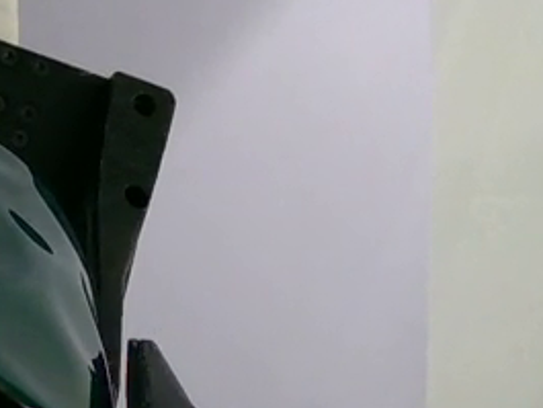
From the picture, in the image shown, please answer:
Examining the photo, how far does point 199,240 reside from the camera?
33.95 inches

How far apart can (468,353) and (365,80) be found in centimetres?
48.4

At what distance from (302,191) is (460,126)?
0.241 meters

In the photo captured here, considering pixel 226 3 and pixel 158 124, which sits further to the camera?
pixel 226 3

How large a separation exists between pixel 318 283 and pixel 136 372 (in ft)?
2.758

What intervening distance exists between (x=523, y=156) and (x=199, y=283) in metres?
0.464

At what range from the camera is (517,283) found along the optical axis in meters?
1.166

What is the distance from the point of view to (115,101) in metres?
0.232

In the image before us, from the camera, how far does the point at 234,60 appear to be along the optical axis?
31.88 inches

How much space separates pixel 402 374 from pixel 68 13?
0.632 metres

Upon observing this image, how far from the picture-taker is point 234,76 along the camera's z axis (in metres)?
0.815

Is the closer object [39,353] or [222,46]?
[39,353]

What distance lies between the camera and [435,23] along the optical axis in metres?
0.954

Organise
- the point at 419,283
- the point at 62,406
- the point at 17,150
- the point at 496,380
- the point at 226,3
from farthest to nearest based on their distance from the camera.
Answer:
the point at 496,380
the point at 419,283
the point at 226,3
the point at 17,150
the point at 62,406

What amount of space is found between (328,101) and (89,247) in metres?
0.692

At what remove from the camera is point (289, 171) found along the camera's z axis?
882mm

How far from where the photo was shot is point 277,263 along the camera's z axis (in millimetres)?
918

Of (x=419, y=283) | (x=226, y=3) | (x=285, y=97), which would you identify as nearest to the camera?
(x=226, y=3)

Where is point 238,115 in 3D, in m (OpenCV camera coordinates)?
(-0.035, -0.089, 0.832)

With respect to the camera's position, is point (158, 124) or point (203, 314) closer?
point (158, 124)

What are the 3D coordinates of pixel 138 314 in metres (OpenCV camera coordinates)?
(-0.145, 0.121, 0.862)

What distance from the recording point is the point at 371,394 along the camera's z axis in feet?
3.475

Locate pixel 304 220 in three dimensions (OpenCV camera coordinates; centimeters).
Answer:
(3.4, 1.9, 91.4)
